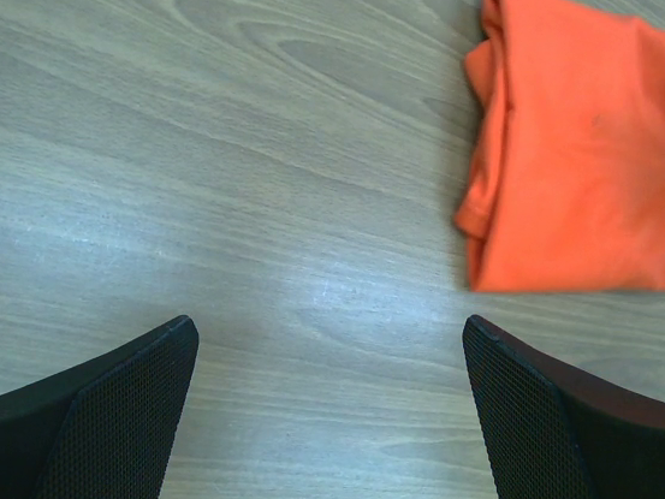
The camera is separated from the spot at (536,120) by 29.3cm.
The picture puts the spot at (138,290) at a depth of 22.7cm.
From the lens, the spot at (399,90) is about 29.3cm away.
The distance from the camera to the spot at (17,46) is 22.0cm.
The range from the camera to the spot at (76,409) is 8.6cm.
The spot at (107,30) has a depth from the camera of 23.5cm.
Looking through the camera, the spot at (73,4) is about 23.0cm away.
